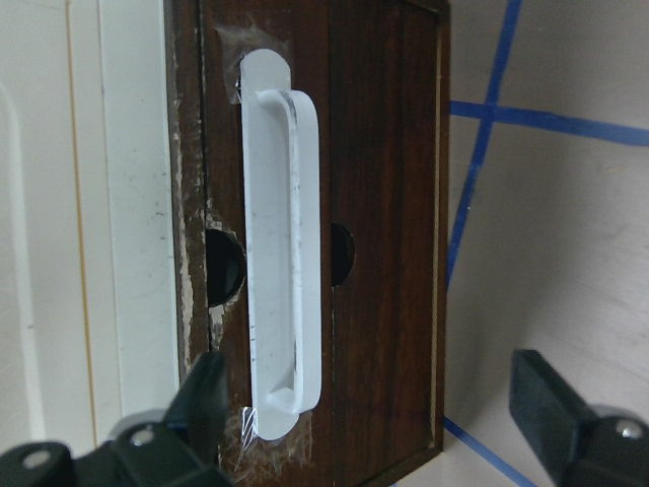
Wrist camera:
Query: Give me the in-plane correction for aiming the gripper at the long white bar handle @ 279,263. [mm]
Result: Left by 42 millimetres, up by 8 millimetres.
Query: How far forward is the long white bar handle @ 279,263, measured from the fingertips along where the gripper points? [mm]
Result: Around 93 millimetres.
